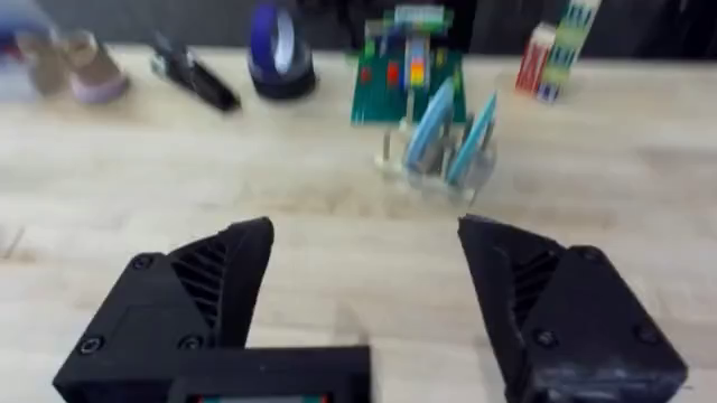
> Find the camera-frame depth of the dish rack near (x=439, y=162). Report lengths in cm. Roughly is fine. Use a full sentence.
The dish rack near (x=439, y=162) has a depth from the camera of 50 cm.
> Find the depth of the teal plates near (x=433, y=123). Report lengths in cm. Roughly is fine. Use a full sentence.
The teal plates near (x=433, y=123) have a depth from the camera of 43 cm.
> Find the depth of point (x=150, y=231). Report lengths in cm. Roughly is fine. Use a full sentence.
Point (x=150, y=231) has a depth from the camera of 48 cm.
